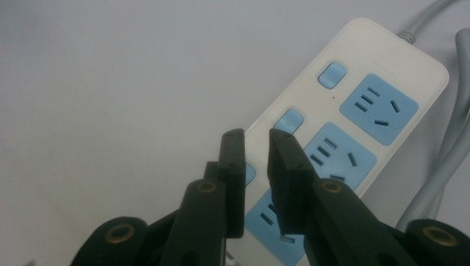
| Distance (the white power strip at pixel x=354, y=67, the blue switch buttons at pixel x=289, y=120) (m) | 0.055 |
| one of the blue sockets physical width (m) | 0.035 |
| distance camera to the blue switch buttons (m) | 0.142 |
